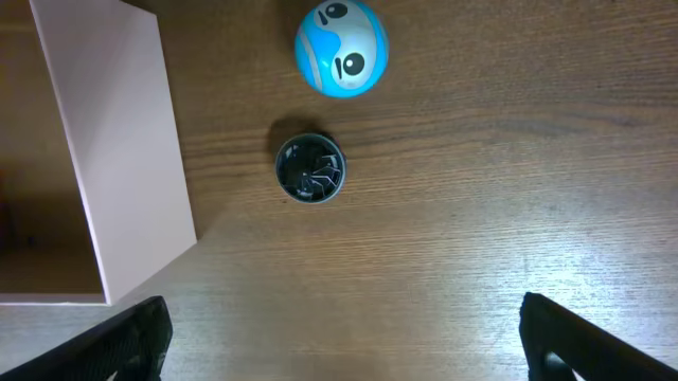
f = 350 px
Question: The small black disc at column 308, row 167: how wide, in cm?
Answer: 5.3 cm

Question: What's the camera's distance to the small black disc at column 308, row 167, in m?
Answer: 0.253 m

